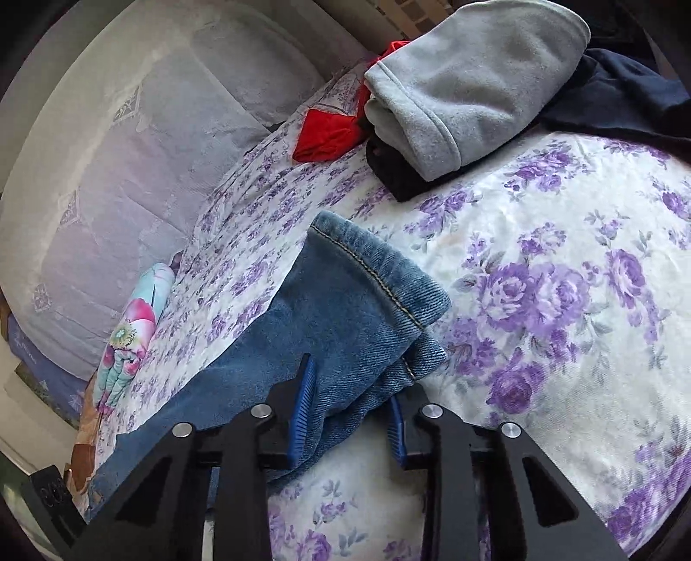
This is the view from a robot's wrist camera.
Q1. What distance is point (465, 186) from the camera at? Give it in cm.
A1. It's about 14.8 cm away.

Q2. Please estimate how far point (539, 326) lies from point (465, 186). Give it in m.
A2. About 0.110 m, straight-line.

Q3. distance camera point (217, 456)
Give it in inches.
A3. About 2.4 in from the camera.

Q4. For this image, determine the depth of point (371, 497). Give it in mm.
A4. Maybe 76 mm.

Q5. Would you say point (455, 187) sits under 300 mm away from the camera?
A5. Yes.

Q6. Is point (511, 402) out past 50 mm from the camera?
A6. Yes.

